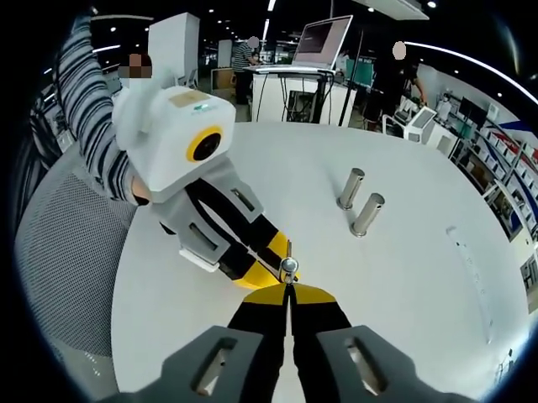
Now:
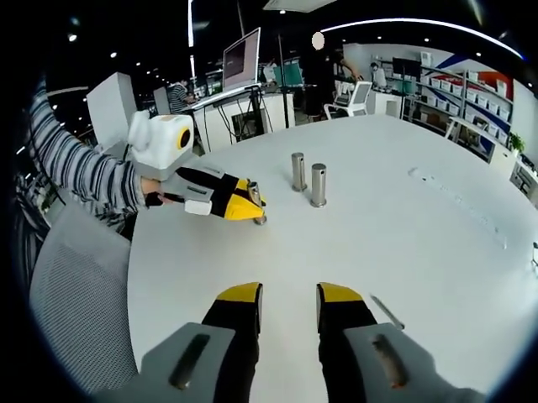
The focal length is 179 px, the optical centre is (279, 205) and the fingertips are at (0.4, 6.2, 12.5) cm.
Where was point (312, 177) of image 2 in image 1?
[365, 204]
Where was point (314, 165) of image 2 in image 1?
[374, 195]
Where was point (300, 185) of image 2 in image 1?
[346, 202]
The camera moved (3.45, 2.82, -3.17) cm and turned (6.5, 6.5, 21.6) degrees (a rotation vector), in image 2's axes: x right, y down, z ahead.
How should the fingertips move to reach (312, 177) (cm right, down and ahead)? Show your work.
In image 1: (365, 204)
Lens distortion: too large to triangulate
Depth ≈ 24.6 cm
Right of the camera ≈ 4.5 cm
Down from the camera ≈ -4.0 cm
From the fingertips = (right, down, depth) - fingertips = (4.5, -4.0, 24.6) - (0.4, 6.2, 12.5) = (4.1, -10.2, 12.1) cm
Would closing now pinch that exact spot? no
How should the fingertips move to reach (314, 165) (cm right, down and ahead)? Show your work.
In image 1: (374, 195)
Lens distortion: too large to triangulate
Depth ≈ 23.8 cm
Right of the camera ≈ 4.8 cm
Down from the camera ≈ -5.5 cm
From the fingertips = (right, down, depth) - fingertips = (4.8, -5.5, 23.8) - (0.4, 6.2, 12.5) = (4.4, -11.7, 11.3) cm
Would closing now pinch that exact spot? no
